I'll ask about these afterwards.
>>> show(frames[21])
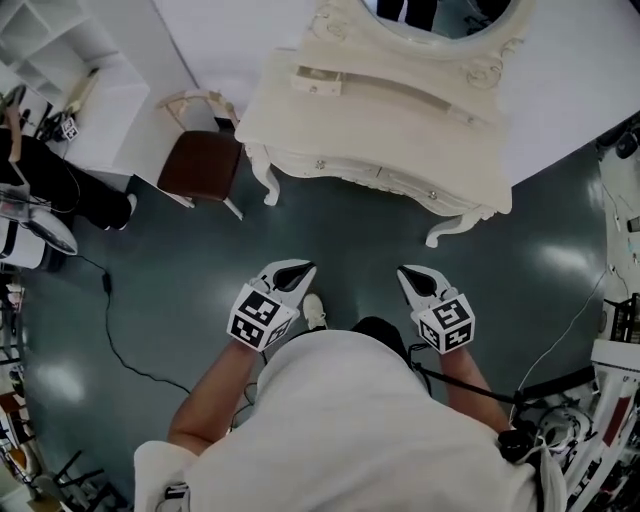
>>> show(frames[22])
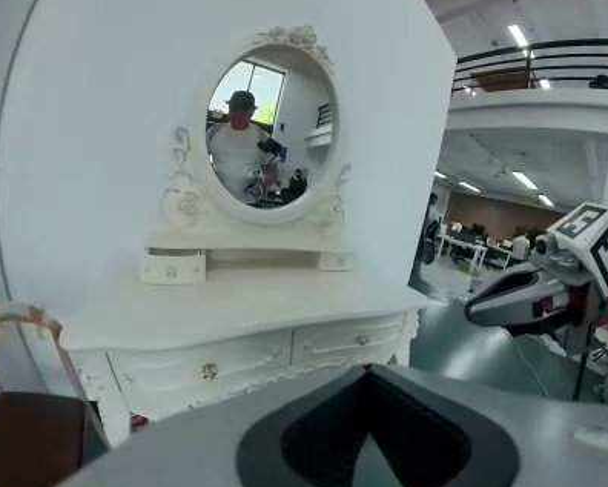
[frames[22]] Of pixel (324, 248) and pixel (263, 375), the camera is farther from pixel (324, 248).
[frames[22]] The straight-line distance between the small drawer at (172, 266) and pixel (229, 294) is 173 millimeters.
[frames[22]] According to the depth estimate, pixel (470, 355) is 1629 millimeters from the camera.
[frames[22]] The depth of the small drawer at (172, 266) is 617 millimeters.
